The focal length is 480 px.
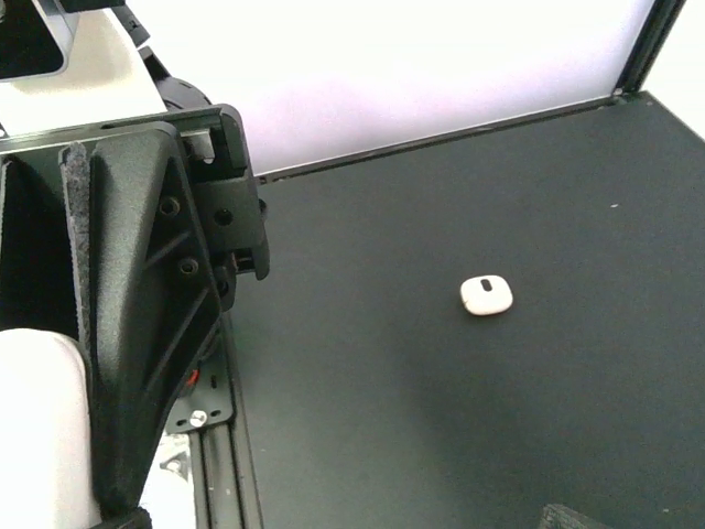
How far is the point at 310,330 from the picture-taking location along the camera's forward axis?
541 millimetres

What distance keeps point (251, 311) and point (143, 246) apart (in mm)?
454

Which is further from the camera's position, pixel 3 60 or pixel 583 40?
pixel 583 40

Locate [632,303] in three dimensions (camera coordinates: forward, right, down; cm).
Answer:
(54.9, 31.7, 4.4)

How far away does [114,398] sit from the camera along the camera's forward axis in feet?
0.34

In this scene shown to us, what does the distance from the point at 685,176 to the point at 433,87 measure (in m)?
0.37

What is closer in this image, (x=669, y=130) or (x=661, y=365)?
(x=661, y=365)

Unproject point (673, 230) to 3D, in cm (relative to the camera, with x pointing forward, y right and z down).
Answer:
(61.0, 40.2, -4.2)

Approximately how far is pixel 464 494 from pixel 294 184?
1.467ft

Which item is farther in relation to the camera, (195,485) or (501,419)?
(501,419)

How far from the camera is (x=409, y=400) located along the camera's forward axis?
48.8 centimetres

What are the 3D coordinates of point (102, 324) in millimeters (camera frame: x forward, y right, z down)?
(105, -57, 14)

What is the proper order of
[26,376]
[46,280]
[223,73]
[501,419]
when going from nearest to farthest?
[26,376], [46,280], [501,419], [223,73]

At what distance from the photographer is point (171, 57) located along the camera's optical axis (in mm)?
583

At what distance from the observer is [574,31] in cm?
72.9

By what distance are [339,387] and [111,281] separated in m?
0.41

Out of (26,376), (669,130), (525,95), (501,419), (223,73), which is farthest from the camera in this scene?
(525,95)

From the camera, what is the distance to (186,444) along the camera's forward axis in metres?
0.46

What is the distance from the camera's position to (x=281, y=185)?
0.68 meters

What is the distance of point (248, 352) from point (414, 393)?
186mm

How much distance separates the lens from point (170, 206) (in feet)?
0.43

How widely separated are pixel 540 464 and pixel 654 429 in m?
0.12

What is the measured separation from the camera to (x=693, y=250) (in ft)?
1.94
